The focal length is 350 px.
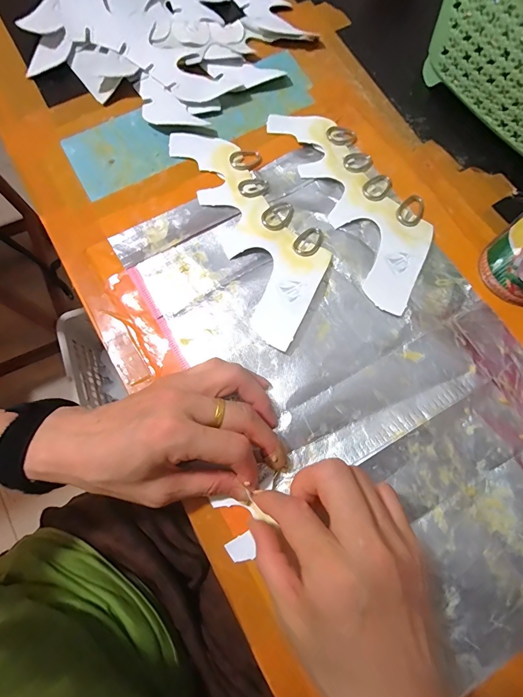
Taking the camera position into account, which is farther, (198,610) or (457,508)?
(198,610)

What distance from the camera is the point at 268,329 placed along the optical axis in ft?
0.886

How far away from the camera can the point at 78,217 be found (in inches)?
11.74

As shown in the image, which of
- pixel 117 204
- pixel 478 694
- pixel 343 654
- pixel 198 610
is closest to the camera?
pixel 343 654

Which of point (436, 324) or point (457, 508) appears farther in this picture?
point (436, 324)

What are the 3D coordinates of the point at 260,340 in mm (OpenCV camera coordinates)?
(-1, -6, 270)

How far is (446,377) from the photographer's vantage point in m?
0.271

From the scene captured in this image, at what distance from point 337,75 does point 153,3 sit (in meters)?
0.194

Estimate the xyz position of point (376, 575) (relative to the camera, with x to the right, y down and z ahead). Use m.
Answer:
(0.053, 0.104, 0.162)

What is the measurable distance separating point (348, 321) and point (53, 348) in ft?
2.743

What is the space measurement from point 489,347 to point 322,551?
8.22 inches

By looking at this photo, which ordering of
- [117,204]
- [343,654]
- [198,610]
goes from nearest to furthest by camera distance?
[343,654] < [117,204] < [198,610]

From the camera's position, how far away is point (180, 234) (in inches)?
11.56

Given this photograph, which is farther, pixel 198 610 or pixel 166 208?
pixel 198 610

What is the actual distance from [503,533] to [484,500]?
0.91 inches

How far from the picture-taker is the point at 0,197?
957 millimetres

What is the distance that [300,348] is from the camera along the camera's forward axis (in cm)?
27.1

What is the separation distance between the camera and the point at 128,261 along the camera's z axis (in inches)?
11.36

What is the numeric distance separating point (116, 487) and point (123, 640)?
0.655 ft

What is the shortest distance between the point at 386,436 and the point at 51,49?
469 millimetres

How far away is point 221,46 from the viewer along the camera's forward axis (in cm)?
34.4

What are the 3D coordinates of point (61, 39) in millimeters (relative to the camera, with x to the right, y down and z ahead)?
(-192, -297, 338)

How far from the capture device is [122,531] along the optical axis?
380mm
